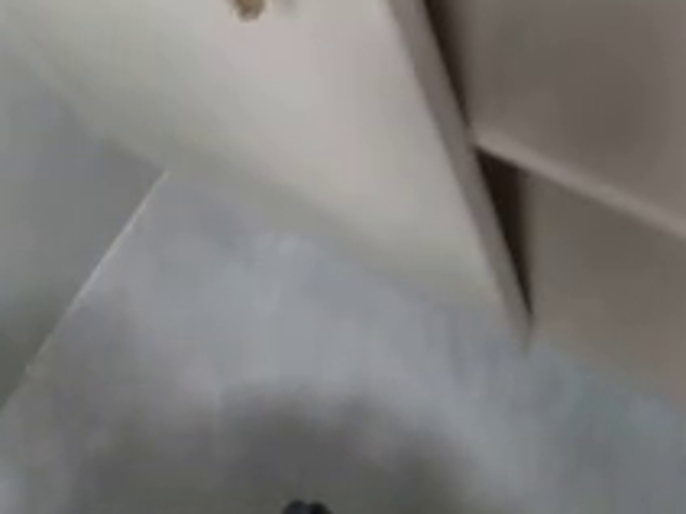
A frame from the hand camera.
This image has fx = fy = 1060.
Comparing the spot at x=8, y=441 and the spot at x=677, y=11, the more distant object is the spot at x=8, y=441.
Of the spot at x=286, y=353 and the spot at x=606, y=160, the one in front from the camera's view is the spot at x=606, y=160.
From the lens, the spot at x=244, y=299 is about 1002 millimetres away.
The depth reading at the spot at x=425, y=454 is 889 millimetres.
